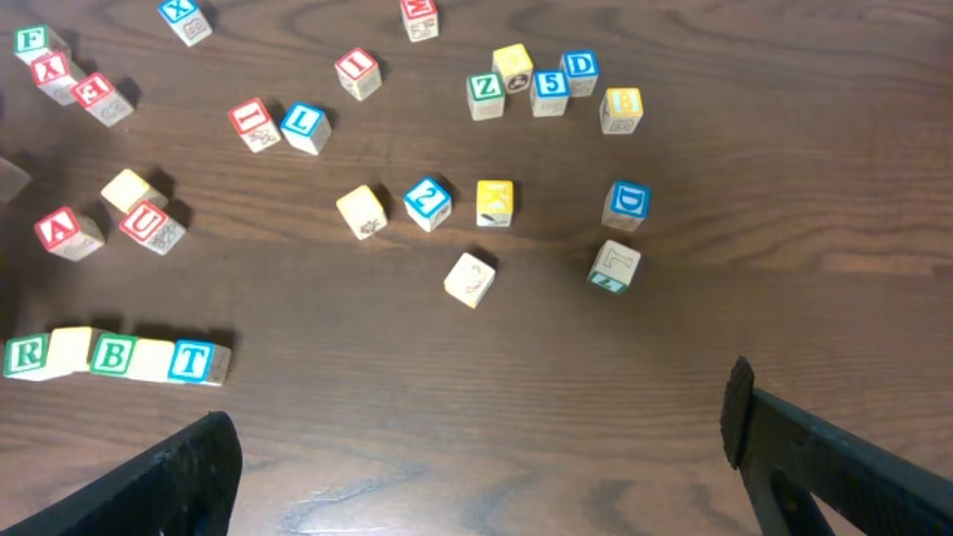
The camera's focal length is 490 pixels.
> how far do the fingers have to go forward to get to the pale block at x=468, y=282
Around 275 mm to go.
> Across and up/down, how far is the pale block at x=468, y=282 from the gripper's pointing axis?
Move the gripper 5 mm left and 101 mm down.
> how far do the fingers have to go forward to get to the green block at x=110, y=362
Around 227 mm to go.
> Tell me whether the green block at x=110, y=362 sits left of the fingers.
Yes
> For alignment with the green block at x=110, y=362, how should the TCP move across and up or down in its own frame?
Move 276 mm left and 147 mm down.
